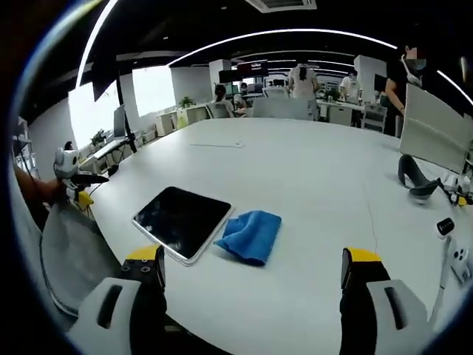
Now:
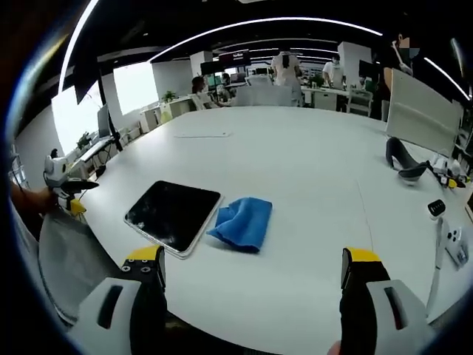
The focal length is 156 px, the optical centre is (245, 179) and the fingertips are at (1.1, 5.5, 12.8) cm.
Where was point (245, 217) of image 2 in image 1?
[253, 230]
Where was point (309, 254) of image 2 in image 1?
[314, 271]
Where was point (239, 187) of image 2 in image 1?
[249, 199]
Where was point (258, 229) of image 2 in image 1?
[265, 243]
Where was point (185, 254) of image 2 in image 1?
[191, 262]
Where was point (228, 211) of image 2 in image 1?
[236, 222]
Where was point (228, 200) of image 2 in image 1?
[238, 211]
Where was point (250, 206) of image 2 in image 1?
[259, 220]
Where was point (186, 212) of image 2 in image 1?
[195, 220]
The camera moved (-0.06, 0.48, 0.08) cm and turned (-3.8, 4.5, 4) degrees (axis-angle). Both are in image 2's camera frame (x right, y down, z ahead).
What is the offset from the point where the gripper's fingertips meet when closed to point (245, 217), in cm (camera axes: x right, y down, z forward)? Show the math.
Same point in image 1: (253, 230)
Lens distortion: small
With the camera's turn undone = (253, 230) rotated by (3.8, -4.5, -4) degrees = (244, 218)
Shift in x = 244 - 245 = -1 px, too small to triangulate
Depth by eye ≈ 25.2 cm
Right of the camera = (x - centre x) × depth / focal length = (245 - 245) × 25.2 / 156 = 0.0 cm
Down from the camera = (y - centre y) × depth / focal length = (217 - 179) × 25.2 / 156 = 6.1 cm
Offset = (right, down, depth) - fingertips = (0.0, 6.1, 25.2) - (1.1, 5.5, 12.8) = (-1.1, 0.6, 12.4) cm
Between the fingers? no
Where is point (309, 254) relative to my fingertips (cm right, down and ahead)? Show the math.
Same point in image 1: (314, 271)
Lens distortion: too large to triangulate
Depth by eye ≈ 21.3 cm
Right of the camera ≈ 10.2 cm
Down from the camera ≈ 11.9 cm
Offset = (right, down, depth) - fingertips = (10.2, 11.9, 21.3) - (1.1, 5.5, 12.8) = (9.1, 6.4, 8.5) cm
Between the fingers? no
